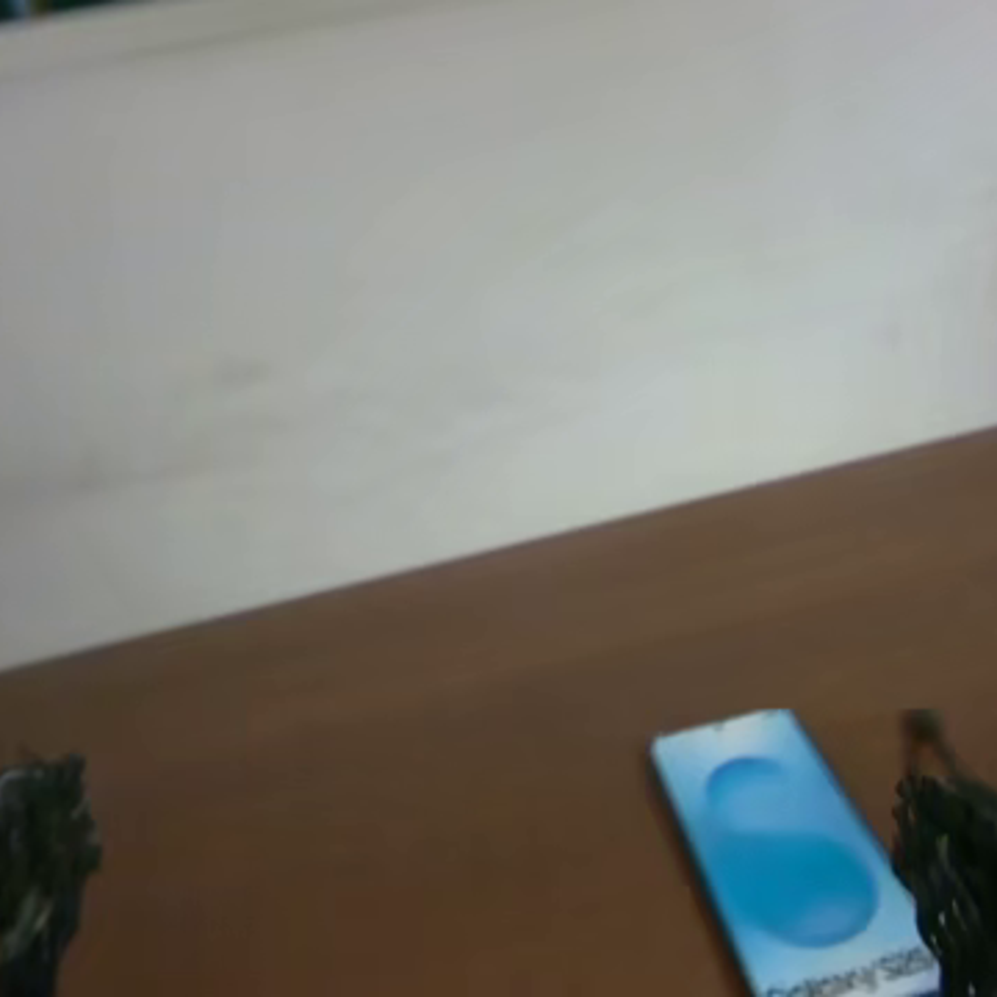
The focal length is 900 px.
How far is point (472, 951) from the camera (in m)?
0.377
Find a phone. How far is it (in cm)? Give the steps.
Position in the image: (810, 898)
Edge pixels: (712, 900), (870, 834)
Apparent size = sqrt((870 - 712)^2 + (900 - 834)^2) = 171 px
Actual size ≈ 7.5 cm
Distance from the camera = focal length * actual size / apparent size = 900 * 7.5 / 171 = 39.5 cm
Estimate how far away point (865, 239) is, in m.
0.625
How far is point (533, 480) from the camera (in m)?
0.654
